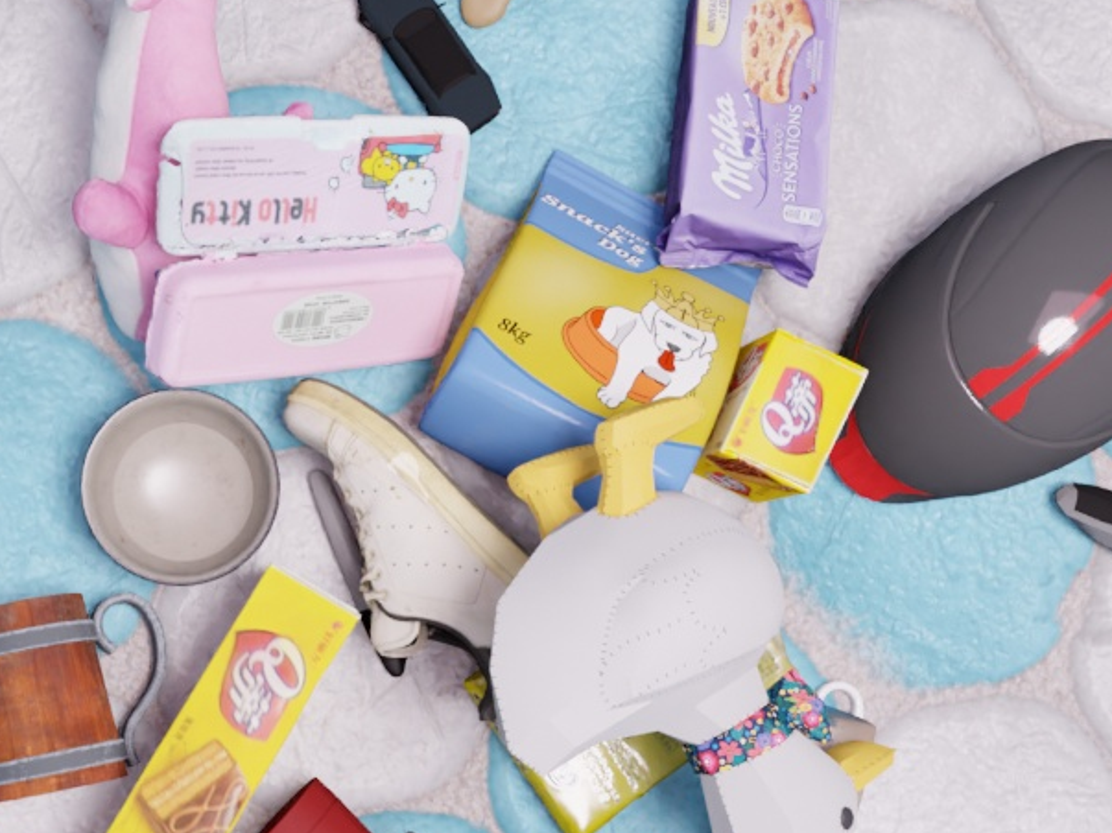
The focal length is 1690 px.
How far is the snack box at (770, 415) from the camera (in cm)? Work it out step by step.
Edges: (816, 345), (748, 499)
True size: about 10.2 cm
Size in pixels = sqrt((816 - 748)^2 + (499 - 345)^2) = 168 px
Distance = focal length * true size / size in pixels = 1690 * 10.2 / 168 = 102.6 cm
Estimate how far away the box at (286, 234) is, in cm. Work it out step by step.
Edges: (155, 276), (461, 274)
True size: about 17.5 cm
Size in pixels = sqrt((461 - 155)^2 + (276 - 274)^2) = 306 px
Distance = focal length * true size / size in pixels = 1690 * 17.5 / 306 = 96.7 cm
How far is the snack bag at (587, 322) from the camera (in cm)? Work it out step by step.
Edges: (649, 197), (500, 475)
True size: about 19.2 cm
Size in pixels = sqrt((649 - 500)^2 + (475 - 197)^2) = 315 px
Distance = focal length * true size / size in pixels = 1690 * 19.2 / 315 = 103.0 cm
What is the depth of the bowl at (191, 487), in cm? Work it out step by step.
Edges: (80, 487), (278, 487)
True size: about 11.9 cm
Size in pixels = 278 - 80 = 198 px
Distance = focal length * true size / size in pixels = 1690 * 11.9 / 198 = 101.6 cm
